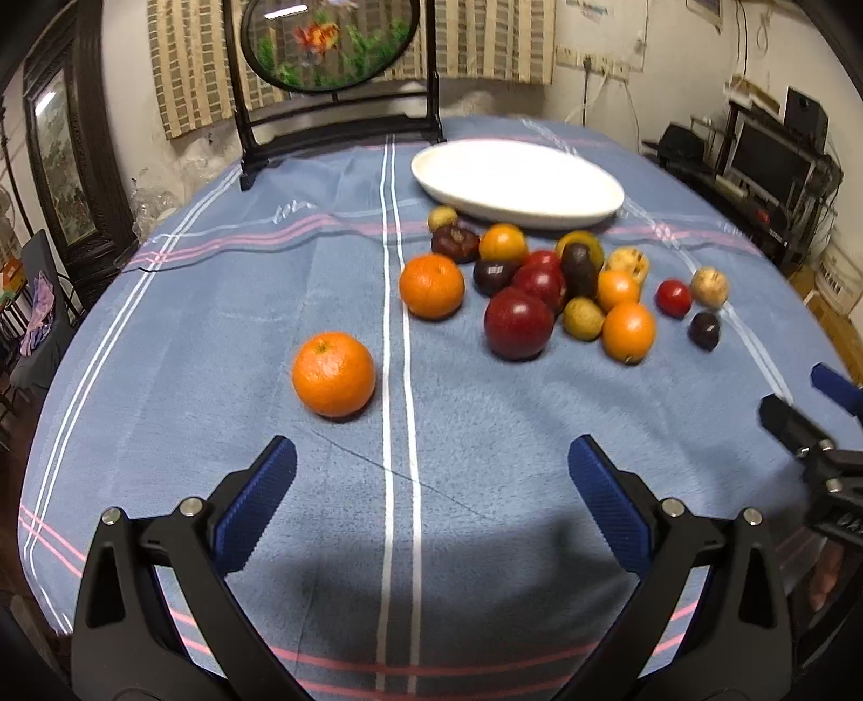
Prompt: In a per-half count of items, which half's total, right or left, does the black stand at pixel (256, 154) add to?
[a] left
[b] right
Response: a

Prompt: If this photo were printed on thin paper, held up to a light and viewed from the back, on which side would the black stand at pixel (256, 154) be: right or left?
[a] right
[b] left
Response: a

